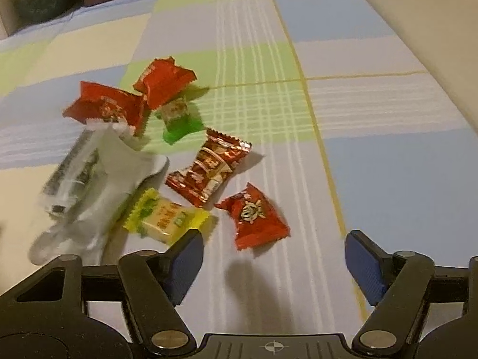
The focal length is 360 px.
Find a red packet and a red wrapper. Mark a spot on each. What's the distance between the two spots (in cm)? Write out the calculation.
Red packet: pixel (162, 79), depth ≈ 28.6 cm
Red wrapper: pixel (259, 225), depth ≈ 19.3 cm
Difference across the image ≈ 13.3 cm
Depth difference = 28.6 - 19.3 = 9.3 cm
Total distance = √(difference across the image² + depth difference²) = √(13.3² + 9.3²) = 16.2 cm
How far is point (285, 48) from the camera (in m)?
0.348
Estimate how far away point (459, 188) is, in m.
0.207
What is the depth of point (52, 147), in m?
0.272
